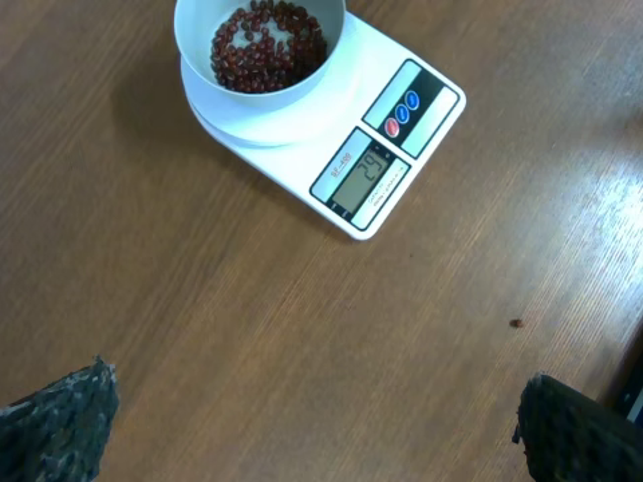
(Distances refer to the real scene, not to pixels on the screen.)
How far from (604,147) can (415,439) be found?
0.287 metres

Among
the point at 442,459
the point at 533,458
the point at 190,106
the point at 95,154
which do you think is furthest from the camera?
the point at 95,154

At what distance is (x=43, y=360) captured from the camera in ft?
1.169

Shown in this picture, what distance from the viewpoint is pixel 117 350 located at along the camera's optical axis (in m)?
0.355

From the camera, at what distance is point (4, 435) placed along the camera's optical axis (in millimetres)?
64

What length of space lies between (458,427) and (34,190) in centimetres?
40.7

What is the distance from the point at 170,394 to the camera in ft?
1.139

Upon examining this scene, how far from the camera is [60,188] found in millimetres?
379

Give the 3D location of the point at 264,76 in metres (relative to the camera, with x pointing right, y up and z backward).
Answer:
(-0.044, 0.126, -0.333)

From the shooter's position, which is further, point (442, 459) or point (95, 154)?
point (95, 154)

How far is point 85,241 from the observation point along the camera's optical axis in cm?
37.1

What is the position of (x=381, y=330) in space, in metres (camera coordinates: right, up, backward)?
(0.048, -0.071, -0.347)

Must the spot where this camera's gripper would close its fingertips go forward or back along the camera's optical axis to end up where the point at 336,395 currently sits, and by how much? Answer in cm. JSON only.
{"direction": "forward", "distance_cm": 24.6}

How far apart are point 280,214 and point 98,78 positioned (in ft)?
0.696

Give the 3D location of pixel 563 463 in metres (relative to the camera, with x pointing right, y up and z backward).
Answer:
(0.047, -0.043, -0.083)

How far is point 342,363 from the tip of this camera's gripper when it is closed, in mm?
258

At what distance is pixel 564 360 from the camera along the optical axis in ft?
1.108

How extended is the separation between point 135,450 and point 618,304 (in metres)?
0.400

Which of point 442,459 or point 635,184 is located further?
point 635,184

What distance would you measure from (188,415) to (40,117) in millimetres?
294

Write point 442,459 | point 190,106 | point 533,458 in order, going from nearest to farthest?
point 533,458 → point 442,459 → point 190,106

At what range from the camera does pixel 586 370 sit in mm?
336

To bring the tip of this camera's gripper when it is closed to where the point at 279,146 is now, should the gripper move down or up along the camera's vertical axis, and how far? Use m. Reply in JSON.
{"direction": "up", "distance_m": 0.109}

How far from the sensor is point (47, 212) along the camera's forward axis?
37.6 centimetres

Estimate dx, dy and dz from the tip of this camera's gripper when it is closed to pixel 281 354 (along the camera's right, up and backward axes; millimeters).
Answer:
(-31, -57, -253)

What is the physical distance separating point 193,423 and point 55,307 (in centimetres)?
15.2

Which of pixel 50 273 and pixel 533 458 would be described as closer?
pixel 533 458
